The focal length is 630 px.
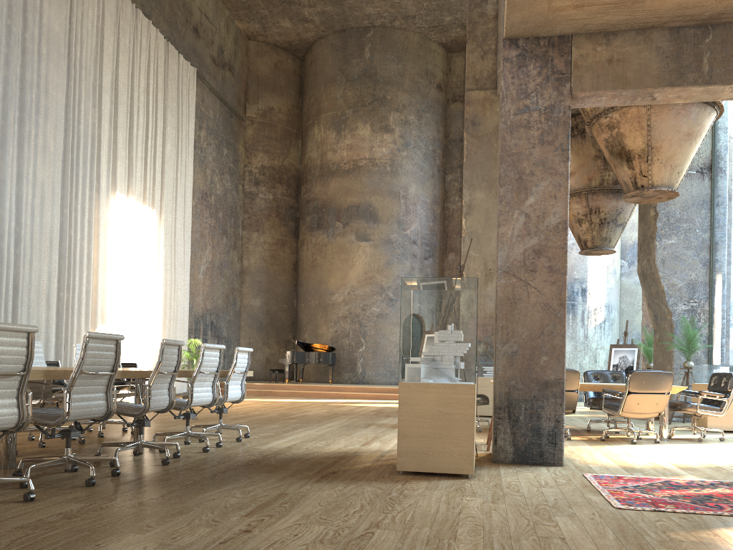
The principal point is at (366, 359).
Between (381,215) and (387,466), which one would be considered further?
(381,215)

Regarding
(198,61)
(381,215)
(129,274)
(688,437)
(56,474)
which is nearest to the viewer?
(56,474)

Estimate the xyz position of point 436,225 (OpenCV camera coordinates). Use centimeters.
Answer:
(229, -442, 2063)

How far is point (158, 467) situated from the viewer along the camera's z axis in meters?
4.99

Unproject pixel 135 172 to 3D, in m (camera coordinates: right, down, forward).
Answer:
(-5.14, -4.18, 14.00)

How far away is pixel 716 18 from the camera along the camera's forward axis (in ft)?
17.5

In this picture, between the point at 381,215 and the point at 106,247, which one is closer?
the point at 106,247

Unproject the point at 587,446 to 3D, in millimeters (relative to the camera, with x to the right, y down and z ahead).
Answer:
(2514, 983, 7160)

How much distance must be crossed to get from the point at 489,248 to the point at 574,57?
7.00 meters

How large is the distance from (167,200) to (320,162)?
21.3 ft

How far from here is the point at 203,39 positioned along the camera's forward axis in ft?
57.5

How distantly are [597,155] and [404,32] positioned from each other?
9.48m

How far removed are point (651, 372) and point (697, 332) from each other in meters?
4.78

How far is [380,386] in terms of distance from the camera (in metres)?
18.1

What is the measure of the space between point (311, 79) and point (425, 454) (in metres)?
19.1

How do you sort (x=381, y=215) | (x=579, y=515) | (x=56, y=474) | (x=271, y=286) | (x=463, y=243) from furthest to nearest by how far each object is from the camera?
(x=271, y=286) > (x=381, y=215) > (x=463, y=243) > (x=56, y=474) > (x=579, y=515)

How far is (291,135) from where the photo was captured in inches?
850

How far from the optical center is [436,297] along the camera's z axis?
165ft

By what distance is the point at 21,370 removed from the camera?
142 inches

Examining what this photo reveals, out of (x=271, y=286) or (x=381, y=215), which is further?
(x=271, y=286)

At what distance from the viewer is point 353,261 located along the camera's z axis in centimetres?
1969

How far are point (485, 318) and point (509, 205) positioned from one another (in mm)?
6972

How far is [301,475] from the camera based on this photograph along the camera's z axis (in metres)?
4.79
